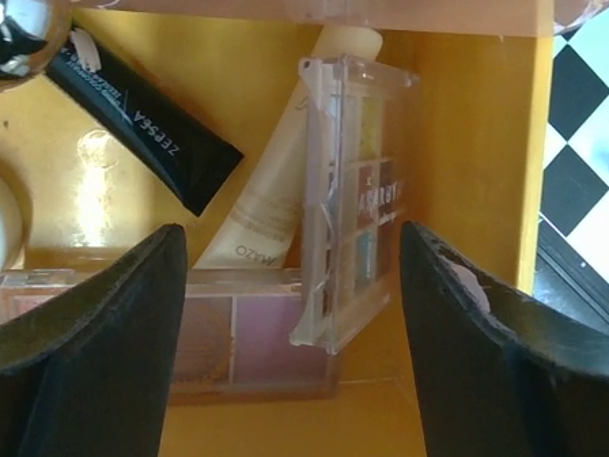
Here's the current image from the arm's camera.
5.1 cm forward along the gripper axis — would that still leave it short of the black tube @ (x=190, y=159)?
no

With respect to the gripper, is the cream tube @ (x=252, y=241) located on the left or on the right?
left

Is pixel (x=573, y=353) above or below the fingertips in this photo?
below

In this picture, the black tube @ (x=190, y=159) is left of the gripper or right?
left

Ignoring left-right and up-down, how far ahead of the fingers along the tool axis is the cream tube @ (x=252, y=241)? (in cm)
approx. 1.8 cm

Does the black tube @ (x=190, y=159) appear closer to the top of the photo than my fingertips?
yes

